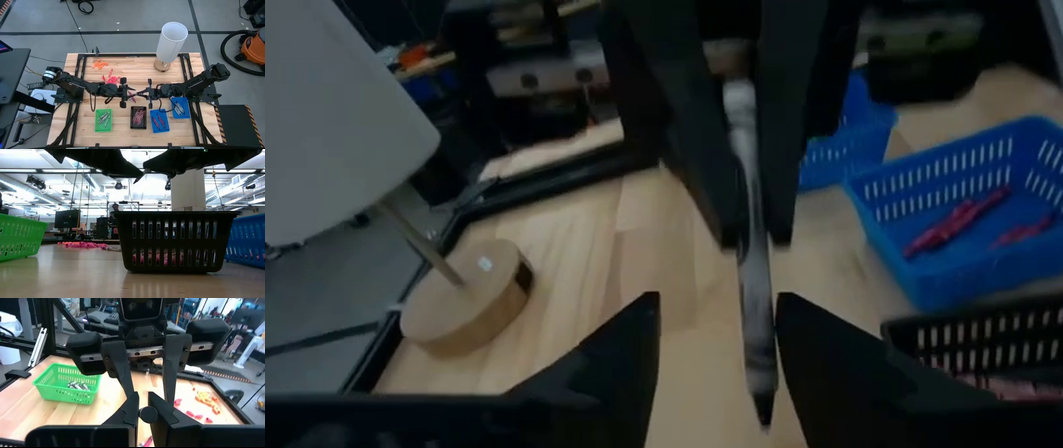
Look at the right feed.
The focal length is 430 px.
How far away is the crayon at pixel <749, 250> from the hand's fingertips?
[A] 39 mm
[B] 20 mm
B
